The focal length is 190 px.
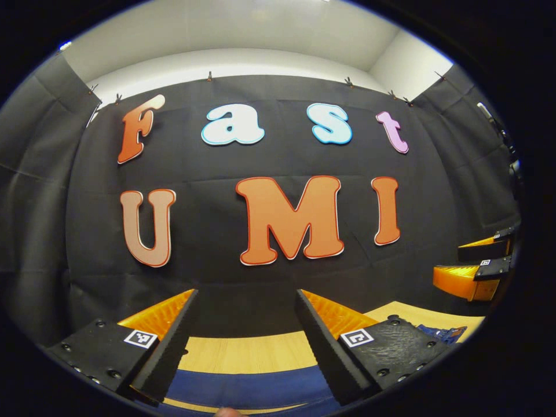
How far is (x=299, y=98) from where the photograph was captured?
724mm

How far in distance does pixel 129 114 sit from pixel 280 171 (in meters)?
0.818

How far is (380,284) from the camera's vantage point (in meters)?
0.687

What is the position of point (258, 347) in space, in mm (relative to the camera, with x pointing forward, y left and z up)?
(533, 46, -623)

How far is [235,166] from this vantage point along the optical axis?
0.629m

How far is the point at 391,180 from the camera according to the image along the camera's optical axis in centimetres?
74.8

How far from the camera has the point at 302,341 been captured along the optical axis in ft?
1.857

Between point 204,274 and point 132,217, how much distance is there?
37.3cm

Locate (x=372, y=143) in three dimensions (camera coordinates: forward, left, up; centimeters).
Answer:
(75.4, -46.0, 34.2)

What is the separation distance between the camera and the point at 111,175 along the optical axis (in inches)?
21.58

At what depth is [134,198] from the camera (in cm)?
55.1

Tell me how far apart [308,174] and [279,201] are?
0.163m

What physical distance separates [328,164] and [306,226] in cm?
28.2

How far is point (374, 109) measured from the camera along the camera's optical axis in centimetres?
81.2

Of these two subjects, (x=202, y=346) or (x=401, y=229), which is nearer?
(x=202, y=346)

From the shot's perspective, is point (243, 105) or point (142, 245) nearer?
point (142, 245)

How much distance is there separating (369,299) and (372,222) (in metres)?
0.391

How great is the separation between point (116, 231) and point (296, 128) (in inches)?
34.73

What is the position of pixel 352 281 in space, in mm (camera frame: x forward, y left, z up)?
(660, -315, -329)

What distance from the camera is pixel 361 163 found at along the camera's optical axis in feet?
2.373
